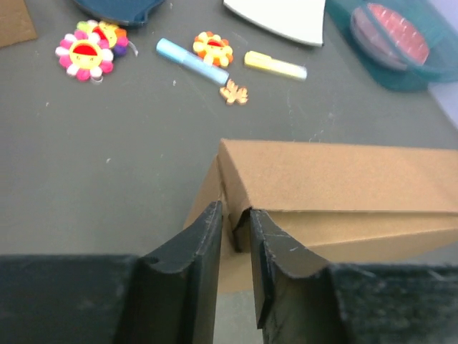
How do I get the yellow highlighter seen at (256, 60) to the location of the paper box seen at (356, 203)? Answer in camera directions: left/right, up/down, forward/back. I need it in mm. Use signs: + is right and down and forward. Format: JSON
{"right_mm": 32, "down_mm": 210, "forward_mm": -314}
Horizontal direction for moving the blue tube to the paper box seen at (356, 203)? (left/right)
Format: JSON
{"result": "right"}
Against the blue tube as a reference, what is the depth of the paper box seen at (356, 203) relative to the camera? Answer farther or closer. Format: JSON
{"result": "closer"}
